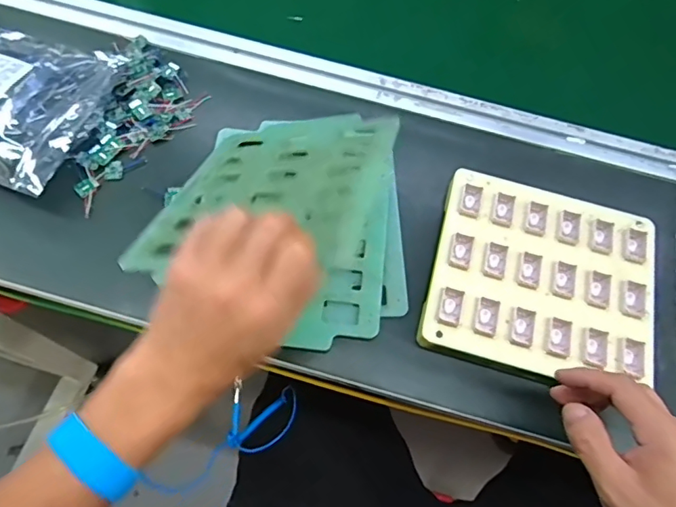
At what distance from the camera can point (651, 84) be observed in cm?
97.6

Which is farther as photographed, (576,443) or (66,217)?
(66,217)

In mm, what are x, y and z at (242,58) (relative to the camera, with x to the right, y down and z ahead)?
(-109, -224, 577)

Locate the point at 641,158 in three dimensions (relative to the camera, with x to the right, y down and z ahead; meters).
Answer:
(0.333, -0.105, 0.551)

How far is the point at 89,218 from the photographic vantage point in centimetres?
48.6

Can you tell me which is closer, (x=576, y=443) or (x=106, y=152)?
(x=576, y=443)

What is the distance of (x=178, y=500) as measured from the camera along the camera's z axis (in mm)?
1033

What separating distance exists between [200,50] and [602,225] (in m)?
0.469

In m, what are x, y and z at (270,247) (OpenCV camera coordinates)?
(-0.039, -0.004, 0.294)

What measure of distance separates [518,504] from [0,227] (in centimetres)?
64.0

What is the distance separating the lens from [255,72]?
0.570 meters

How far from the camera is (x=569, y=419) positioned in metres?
0.362

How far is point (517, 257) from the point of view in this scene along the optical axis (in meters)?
0.468

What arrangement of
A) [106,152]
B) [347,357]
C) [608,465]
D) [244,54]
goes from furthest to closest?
[244,54] → [106,152] → [347,357] → [608,465]

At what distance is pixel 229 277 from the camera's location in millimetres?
291

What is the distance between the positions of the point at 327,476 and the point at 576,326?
283 millimetres

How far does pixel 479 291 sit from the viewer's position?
452 mm

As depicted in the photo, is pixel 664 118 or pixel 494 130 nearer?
pixel 494 130

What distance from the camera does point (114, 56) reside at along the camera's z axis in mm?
539

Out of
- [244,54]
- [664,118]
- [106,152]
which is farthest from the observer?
[664,118]

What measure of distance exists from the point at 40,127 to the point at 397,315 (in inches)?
14.98

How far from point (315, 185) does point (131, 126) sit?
0.244 meters

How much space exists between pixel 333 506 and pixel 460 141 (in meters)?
0.395
